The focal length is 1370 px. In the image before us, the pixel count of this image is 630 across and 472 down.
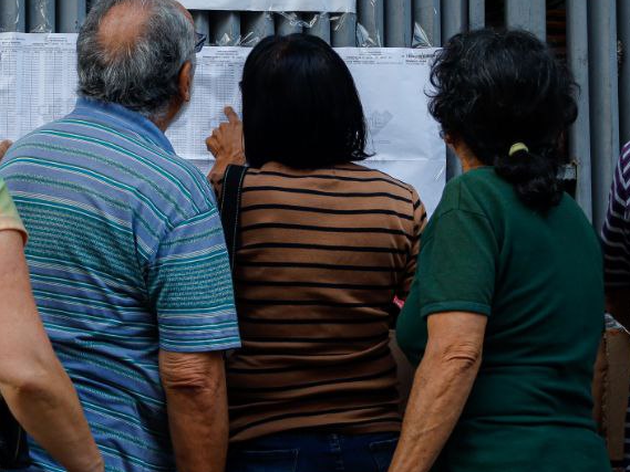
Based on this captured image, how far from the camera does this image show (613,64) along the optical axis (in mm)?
4113

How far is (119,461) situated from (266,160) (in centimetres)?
78

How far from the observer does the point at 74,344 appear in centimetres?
274

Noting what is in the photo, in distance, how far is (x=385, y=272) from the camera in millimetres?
3072

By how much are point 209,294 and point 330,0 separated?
152 cm

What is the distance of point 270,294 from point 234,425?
0.30 m

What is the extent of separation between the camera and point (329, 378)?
3.04 metres

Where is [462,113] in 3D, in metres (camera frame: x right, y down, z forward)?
(0.30, -0.25, 2.82)

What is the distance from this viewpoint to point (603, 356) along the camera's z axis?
3994 mm

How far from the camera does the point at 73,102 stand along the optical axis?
3936mm

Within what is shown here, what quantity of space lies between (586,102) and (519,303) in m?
1.61

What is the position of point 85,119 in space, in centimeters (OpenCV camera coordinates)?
(-48, -24, 283)

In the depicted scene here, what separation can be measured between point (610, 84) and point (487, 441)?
1.75m

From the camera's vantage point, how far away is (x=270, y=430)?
9.81 ft

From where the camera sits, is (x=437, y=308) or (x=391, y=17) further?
(x=391, y=17)

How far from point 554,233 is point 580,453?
1.41 ft

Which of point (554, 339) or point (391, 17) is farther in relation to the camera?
point (391, 17)

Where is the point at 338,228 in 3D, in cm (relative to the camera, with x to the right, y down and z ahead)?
(5, -2, 304)

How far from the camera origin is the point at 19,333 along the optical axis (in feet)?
7.34

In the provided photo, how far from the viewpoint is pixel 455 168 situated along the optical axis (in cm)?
409
